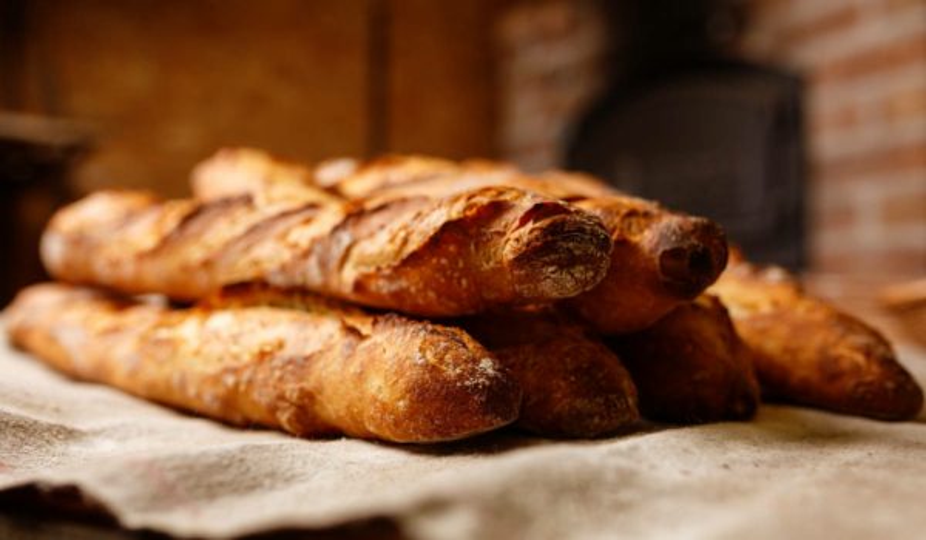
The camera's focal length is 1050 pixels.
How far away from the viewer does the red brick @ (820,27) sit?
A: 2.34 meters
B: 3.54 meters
A
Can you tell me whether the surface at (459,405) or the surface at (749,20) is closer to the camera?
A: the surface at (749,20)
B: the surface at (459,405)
B
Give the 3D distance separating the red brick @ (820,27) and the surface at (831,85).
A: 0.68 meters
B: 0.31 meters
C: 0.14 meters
C
